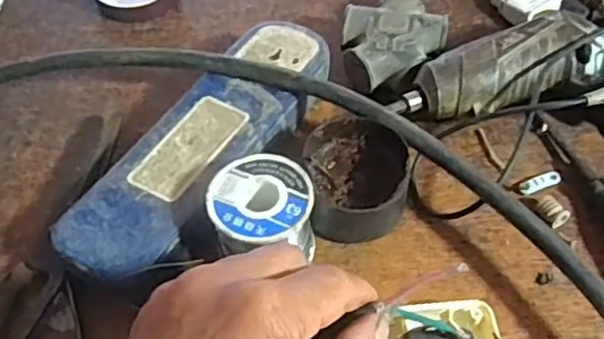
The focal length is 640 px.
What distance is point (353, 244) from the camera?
35.2 centimetres

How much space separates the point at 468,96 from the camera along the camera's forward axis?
14.70 inches

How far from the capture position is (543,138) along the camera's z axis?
391mm

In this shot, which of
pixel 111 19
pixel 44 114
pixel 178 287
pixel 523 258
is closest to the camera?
pixel 178 287

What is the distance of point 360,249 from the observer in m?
0.350

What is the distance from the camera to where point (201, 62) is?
386mm

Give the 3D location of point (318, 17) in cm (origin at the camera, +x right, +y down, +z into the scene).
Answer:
(1.2, -11.2, 47.2)

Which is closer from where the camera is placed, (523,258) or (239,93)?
(523,258)

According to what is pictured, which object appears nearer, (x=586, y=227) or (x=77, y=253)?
(x=77, y=253)

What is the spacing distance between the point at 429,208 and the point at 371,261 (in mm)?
48

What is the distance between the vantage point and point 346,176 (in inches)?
14.25

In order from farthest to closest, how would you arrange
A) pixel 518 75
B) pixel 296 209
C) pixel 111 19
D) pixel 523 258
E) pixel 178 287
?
pixel 111 19
pixel 518 75
pixel 523 258
pixel 296 209
pixel 178 287

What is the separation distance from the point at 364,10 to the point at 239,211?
184 millimetres

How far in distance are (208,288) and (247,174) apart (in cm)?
10.0

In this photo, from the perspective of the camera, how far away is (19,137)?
1.344 feet

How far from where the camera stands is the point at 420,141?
1.126 feet

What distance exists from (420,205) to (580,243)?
0.087 meters

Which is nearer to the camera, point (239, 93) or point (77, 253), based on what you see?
point (77, 253)

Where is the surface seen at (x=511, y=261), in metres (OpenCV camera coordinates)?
(0.112, 0.049, 0.339)

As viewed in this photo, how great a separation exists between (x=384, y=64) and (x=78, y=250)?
0.210m

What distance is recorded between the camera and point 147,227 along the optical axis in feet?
1.070

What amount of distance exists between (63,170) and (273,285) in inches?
8.64

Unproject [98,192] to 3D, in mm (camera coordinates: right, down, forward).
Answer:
(-108, 12, 339)
